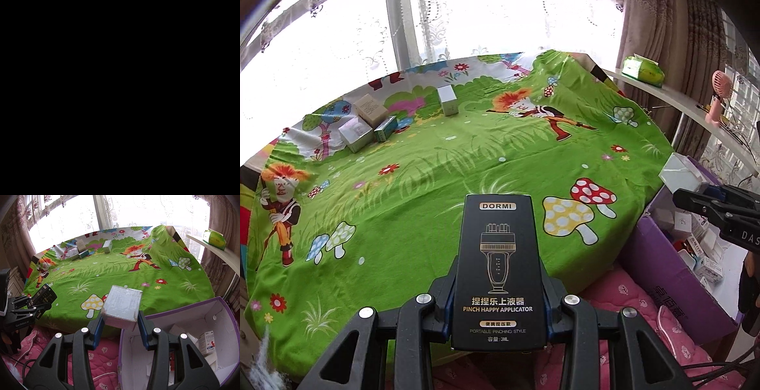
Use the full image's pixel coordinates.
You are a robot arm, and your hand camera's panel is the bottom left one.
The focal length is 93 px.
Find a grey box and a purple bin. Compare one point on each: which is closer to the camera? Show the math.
Grey box: at (122, 307), depth ≈ 9.2 cm
Purple bin: at (197, 311), depth ≈ 18.4 cm
Compare the depths: 9.2 < 18.4
Closer to the camera: grey box
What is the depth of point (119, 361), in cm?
11.5
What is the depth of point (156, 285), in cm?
24.6
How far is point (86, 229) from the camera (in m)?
0.599
